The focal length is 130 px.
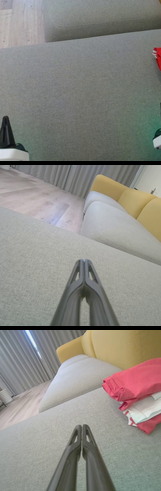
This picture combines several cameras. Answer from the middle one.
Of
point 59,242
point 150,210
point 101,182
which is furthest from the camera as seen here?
point 101,182

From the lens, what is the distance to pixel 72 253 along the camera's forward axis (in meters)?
0.292

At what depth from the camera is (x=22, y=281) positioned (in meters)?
0.183

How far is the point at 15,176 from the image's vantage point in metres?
2.598

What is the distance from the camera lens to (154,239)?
89.9cm

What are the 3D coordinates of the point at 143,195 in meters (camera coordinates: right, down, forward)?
(0.835, -0.670, 1.732)

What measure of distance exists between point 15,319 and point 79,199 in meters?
3.281

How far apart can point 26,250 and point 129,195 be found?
7.469ft

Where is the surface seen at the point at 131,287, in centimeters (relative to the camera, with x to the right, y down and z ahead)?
(10.4, 8.7, 25.9)

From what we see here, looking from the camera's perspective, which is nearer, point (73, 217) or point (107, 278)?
point (107, 278)

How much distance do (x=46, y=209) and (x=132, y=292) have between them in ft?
5.201

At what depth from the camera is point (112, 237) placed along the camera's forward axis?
0.633m

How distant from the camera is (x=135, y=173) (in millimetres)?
3223

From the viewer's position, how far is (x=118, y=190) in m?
2.585

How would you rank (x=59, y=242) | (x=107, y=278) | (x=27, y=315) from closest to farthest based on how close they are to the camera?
(x=27, y=315), (x=107, y=278), (x=59, y=242)

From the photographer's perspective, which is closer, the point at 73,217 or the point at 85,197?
the point at 73,217

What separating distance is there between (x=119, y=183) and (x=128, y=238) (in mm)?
2341

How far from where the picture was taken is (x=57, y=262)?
244mm

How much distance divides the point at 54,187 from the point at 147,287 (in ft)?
11.211

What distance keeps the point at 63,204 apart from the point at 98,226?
1611mm

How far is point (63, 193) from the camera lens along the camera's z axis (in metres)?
2.970

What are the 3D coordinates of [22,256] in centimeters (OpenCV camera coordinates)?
(-10.0, 1.9, 22.5)

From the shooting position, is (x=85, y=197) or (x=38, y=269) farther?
(x=85, y=197)
